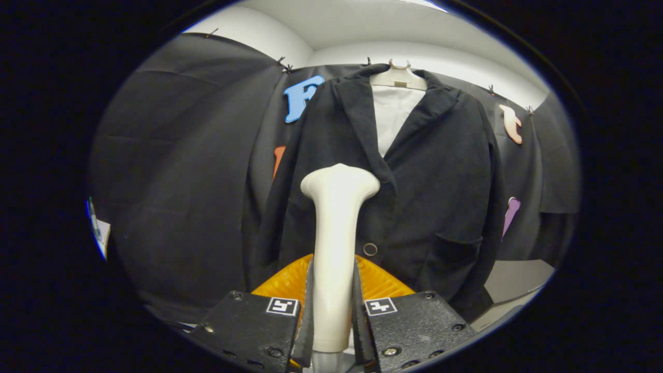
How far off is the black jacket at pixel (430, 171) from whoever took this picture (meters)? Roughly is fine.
0.23 meters

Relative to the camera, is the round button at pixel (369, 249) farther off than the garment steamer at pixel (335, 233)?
Yes

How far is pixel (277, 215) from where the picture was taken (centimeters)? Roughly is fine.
32 centimeters

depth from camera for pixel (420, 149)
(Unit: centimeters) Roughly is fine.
24 centimeters

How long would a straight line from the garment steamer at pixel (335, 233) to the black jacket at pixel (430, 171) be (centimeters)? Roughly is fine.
20 centimeters

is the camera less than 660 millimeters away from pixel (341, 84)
Yes

